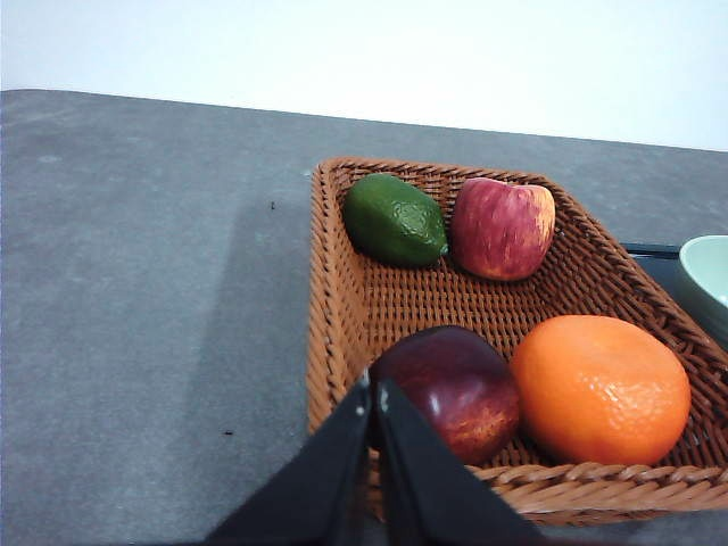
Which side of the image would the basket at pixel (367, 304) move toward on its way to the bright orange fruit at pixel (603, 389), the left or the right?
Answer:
right
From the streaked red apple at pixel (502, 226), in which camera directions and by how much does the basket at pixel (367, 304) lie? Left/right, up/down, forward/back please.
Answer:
left by 0.087 meters, down by 0.050 meters, forward by 0.001 meters
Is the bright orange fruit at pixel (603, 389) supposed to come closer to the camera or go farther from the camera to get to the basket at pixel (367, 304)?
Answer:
farther
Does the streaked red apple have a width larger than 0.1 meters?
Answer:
no
